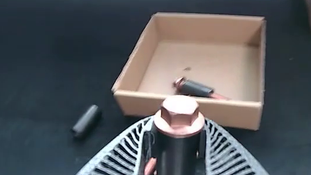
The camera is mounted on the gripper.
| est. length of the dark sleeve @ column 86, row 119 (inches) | 1.7 |
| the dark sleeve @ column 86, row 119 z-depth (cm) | 31.8 |
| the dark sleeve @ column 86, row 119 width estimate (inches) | 0.7 |
